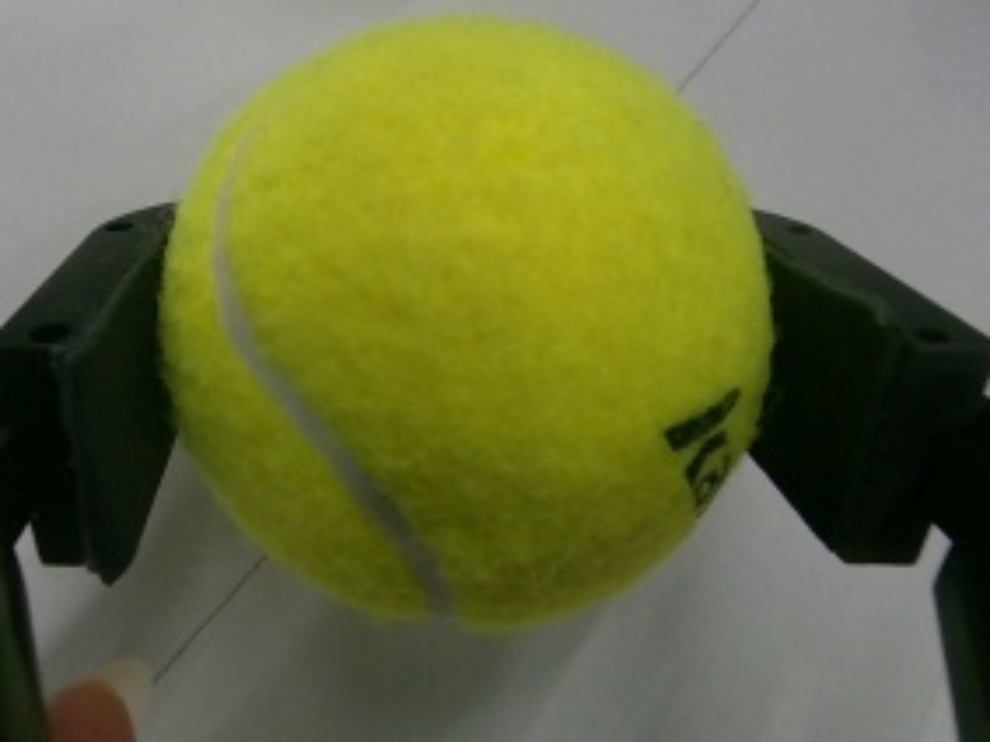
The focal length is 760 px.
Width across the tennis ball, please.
Approximately 5.7 centimeters.
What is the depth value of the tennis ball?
Approximately 5.8 centimeters.
